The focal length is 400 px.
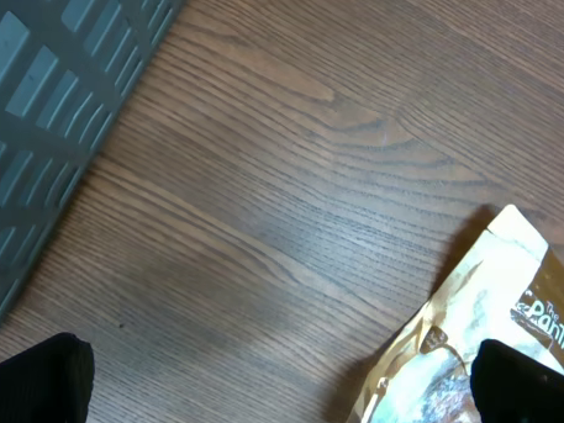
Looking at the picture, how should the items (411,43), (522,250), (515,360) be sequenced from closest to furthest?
(515,360), (522,250), (411,43)

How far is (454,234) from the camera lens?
0.983ft

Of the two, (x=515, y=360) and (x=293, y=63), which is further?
(x=293, y=63)

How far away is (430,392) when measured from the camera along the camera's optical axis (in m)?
0.253

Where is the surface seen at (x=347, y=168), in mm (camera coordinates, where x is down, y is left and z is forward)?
(-31, -48, 293)

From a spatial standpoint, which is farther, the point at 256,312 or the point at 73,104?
the point at 256,312

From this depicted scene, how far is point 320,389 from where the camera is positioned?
0.940 ft

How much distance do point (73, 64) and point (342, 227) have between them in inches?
7.66

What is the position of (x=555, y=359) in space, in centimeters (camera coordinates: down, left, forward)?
(9.8, -18.1, 26.2)

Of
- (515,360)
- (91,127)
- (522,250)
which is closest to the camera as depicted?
(515,360)

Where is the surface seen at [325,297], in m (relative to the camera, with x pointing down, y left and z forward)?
(0.062, -0.031, 0.289)

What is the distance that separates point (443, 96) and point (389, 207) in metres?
0.094

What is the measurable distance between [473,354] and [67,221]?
287 mm

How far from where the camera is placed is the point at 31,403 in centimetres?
7.6

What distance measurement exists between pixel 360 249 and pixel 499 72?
0.572ft

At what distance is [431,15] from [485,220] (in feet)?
0.527

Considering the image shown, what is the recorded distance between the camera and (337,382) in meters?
0.288

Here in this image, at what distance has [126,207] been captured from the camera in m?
0.277

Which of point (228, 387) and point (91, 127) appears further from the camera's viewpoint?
point (228, 387)

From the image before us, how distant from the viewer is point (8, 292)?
0.244 m

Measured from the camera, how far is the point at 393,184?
29.6 centimetres

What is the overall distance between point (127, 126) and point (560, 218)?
331mm

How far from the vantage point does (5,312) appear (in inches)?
10.17
